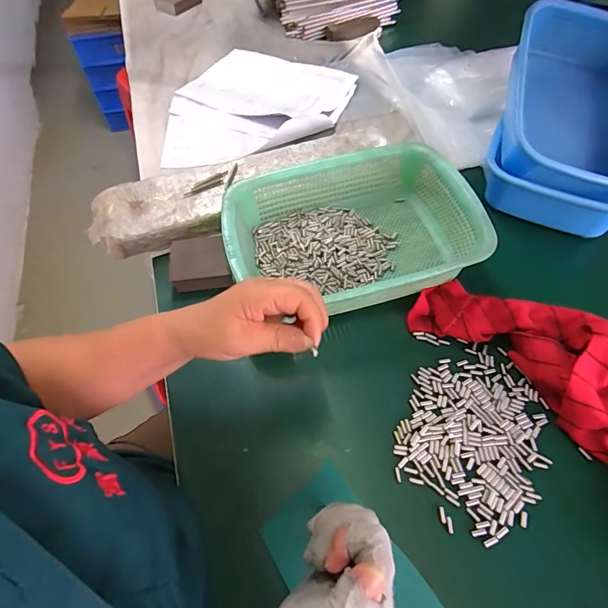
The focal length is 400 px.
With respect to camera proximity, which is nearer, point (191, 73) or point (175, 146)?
point (175, 146)

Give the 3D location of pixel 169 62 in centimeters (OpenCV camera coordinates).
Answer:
(-28.4, -51.0, 83.8)

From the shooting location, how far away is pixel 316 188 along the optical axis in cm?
55.1

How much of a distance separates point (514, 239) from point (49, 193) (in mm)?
1738

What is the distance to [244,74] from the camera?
0.781 metres

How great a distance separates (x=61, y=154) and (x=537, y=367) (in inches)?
77.89

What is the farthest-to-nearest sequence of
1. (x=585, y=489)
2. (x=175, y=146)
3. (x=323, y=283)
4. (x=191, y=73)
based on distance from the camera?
(x=191, y=73) → (x=175, y=146) → (x=323, y=283) → (x=585, y=489)

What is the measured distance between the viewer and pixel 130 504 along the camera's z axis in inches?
9.53

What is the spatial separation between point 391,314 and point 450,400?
0.387 ft

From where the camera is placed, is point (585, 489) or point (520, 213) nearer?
point (585, 489)

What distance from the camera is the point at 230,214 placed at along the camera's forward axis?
1.595ft

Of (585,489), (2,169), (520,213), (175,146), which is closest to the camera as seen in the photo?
(585,489)

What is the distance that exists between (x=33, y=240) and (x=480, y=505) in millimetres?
1789

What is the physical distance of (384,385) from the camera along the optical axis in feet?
1.441

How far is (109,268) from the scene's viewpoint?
165.1 centimetres

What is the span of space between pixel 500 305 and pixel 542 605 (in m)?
0.278

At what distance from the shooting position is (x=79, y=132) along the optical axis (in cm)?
179.4

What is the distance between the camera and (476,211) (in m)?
0.460

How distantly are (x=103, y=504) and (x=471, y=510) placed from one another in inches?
12.29

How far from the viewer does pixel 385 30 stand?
0.935 m

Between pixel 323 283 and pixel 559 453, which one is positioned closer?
pixel 559 453

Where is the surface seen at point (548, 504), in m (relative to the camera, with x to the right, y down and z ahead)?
(0.226, 0.186, 0.366)

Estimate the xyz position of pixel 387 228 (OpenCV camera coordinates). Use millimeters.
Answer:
(117, -105, 553)
